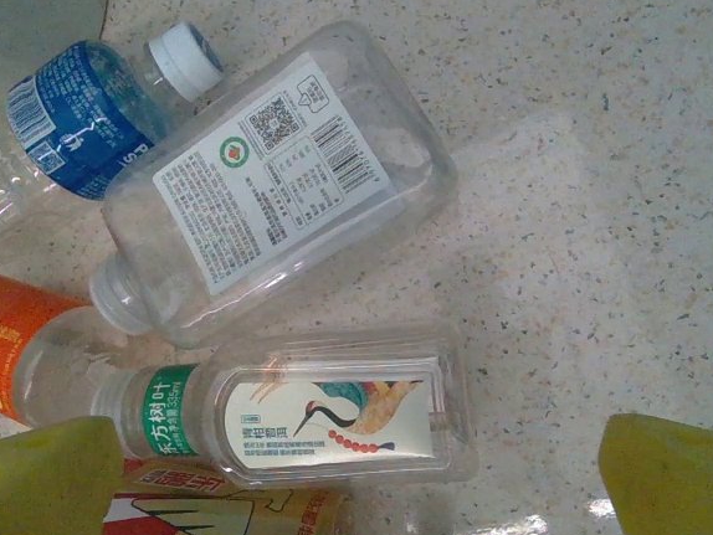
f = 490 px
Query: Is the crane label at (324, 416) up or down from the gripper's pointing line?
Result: You'd move down.
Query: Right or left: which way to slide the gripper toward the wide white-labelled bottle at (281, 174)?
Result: It's left for the wide white-labelled bottle at (281, 174).
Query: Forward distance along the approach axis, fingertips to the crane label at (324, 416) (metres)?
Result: Still 0.062 m.
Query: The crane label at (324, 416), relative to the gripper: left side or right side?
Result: It's left for the crane label at (324, 416).
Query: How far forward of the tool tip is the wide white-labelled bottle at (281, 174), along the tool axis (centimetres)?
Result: About 12.0 cm.
